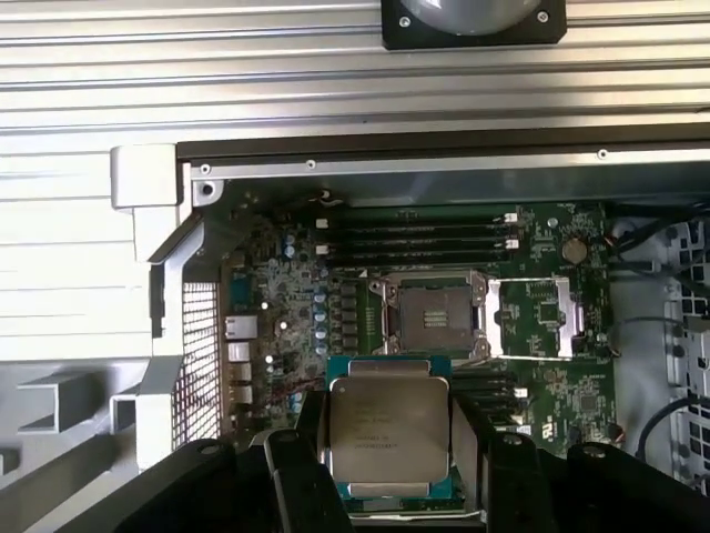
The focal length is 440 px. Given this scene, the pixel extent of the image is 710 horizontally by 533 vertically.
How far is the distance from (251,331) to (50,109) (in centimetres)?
27.7

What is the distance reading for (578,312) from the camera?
315 millimetres

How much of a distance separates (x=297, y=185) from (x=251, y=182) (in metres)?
0.07

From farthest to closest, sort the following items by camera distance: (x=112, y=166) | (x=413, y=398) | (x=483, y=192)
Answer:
(x=483, y=192) > (x=112, y=166) > (x=413, y=398)

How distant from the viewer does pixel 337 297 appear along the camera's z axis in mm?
352

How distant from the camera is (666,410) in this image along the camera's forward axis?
34.4cm

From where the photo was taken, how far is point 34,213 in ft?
1.25

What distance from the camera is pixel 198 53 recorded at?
15.06 inches

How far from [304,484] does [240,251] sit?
0.852 ft

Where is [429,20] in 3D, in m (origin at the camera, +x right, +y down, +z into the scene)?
(0.062, -0.211, 0.366)

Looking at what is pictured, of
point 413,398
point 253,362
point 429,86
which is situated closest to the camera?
point 413,398

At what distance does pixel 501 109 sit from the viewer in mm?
375

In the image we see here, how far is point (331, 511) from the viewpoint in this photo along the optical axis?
0.262 ft

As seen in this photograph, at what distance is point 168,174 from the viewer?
0.672ft

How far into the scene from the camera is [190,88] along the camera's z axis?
1.251 ft

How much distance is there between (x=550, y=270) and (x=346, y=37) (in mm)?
263

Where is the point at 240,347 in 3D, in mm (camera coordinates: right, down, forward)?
(-85, 56, 323)

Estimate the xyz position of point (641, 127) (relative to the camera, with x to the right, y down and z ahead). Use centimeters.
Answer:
(13.4, -6.8, 20.4)

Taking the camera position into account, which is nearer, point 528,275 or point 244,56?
point 528,275

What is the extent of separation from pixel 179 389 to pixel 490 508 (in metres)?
0.18

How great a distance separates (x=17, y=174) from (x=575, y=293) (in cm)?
48.8

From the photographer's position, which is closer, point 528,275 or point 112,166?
point 112,166
